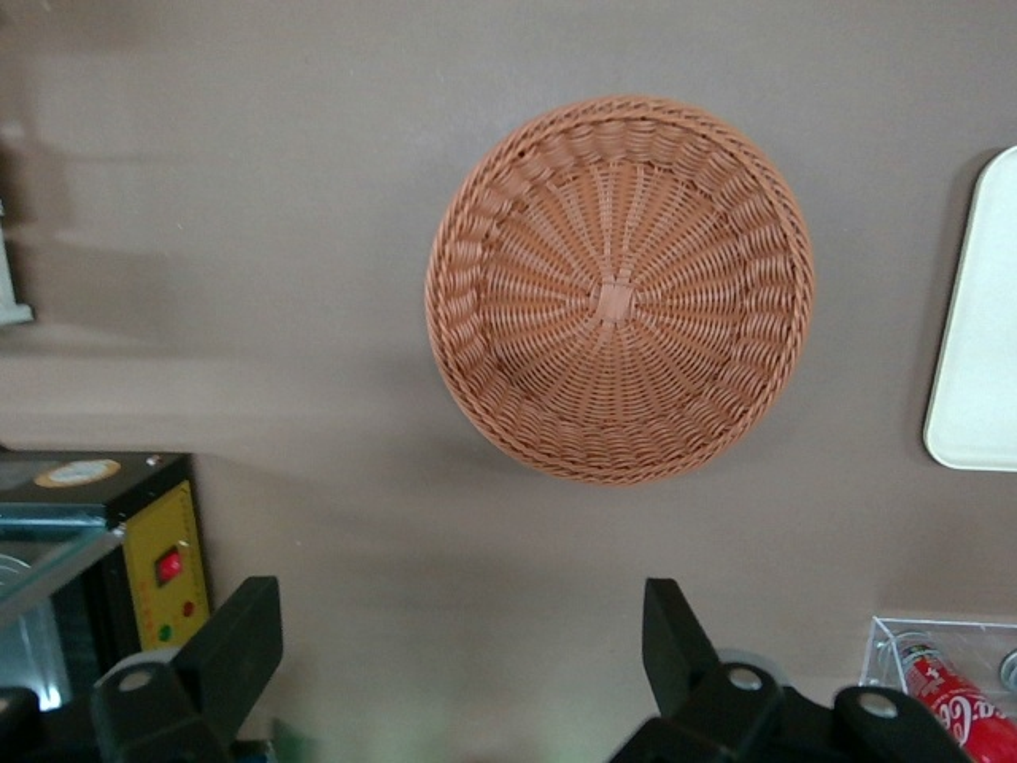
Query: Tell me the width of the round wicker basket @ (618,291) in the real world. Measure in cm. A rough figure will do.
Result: 29 cm
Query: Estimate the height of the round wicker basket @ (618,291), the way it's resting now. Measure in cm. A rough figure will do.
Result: 6 cm
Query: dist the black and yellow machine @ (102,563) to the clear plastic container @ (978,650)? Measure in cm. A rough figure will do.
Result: 76 cm
